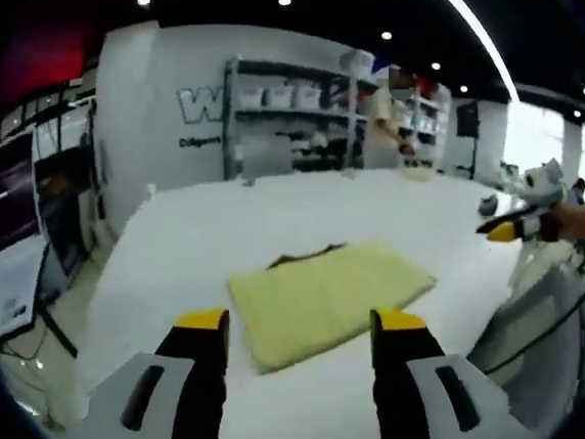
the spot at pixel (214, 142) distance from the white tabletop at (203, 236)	91.3 inches
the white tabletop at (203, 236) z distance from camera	22.1 inches
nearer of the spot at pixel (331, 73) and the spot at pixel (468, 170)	the spot at pixel (468, 170)
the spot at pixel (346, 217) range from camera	27.4 inches
